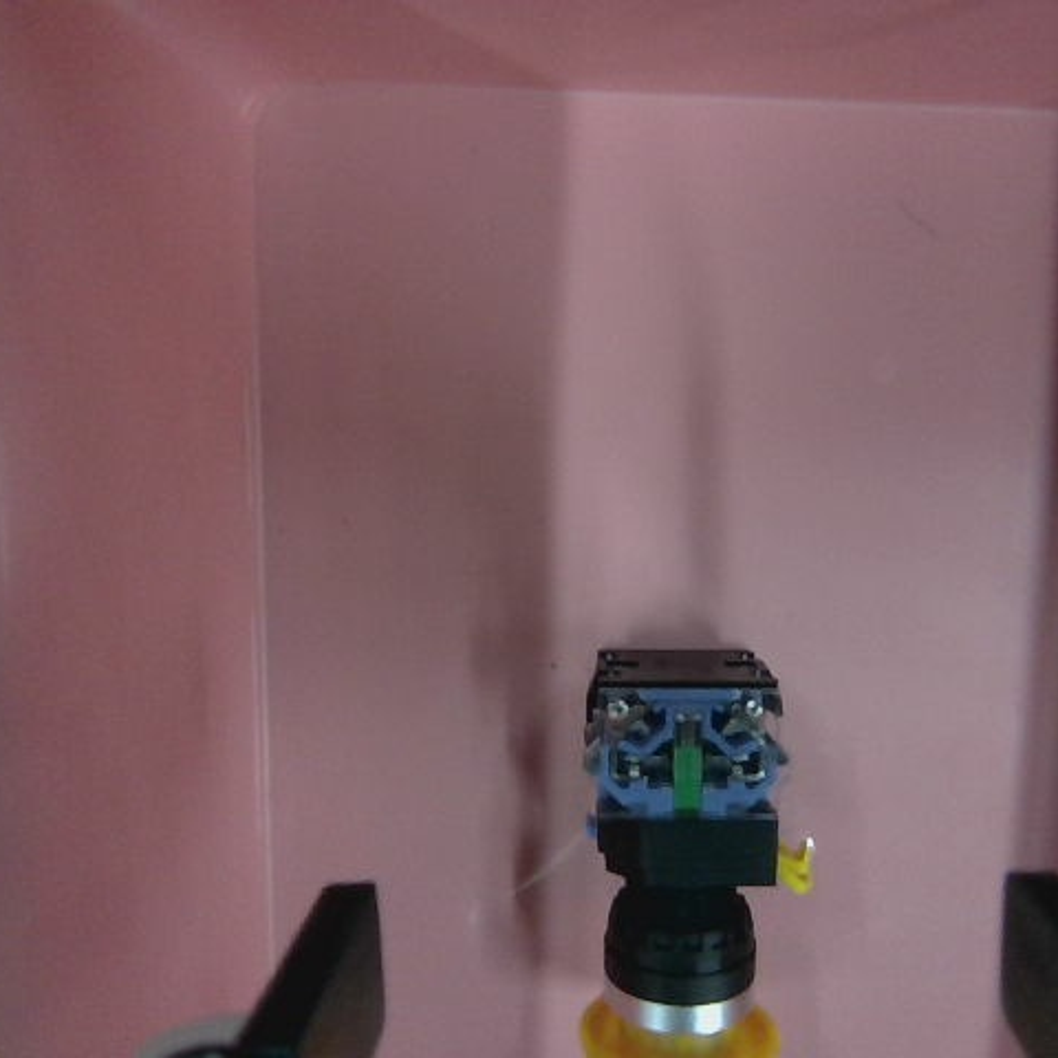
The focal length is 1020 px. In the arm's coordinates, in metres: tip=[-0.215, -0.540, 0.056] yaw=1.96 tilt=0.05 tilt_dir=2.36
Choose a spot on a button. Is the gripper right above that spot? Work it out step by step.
Button: at (686, 851)
Spot straight below the gripper: (671, 847)
Error right in the picture ≈ 0.003 m
Error up in the picture ≈ -0.001 m
Picture right, in the arm's axes = (cos(yaw), sin(yaw)) = (cos(1.96), sin(1.96)) = (-0.379, 0.925)
Picture up, in the arm's axes = (-sin(yaw), cos(yaw)) = (-0.925, -0.379)
Move = error right × picture right + error up × picture up = 0.003 × (-0.379, 0.925) + (-0.001) × (-0.925, -0.379) = (0.000, 0.003) m
Target = tip + move = (-0.215, -0.540) + (0.000, 0.003) = (-0.215, -0.537) m
Length of the move = √(0.000² + 0.003²) = 0.003 m
Lined up (within 0.02 m)? 0.003 < 0.02, so yes
